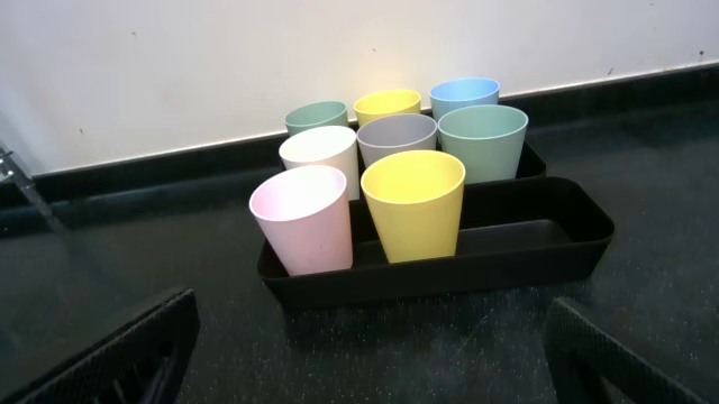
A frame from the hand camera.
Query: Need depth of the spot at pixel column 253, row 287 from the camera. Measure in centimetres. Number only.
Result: 34
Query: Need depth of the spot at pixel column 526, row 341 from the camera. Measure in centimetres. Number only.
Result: 24
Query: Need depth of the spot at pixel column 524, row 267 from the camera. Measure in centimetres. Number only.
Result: 26
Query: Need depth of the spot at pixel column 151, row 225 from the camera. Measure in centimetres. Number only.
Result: 48
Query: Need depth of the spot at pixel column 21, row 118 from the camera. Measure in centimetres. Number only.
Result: 54
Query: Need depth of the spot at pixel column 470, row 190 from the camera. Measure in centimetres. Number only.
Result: 32
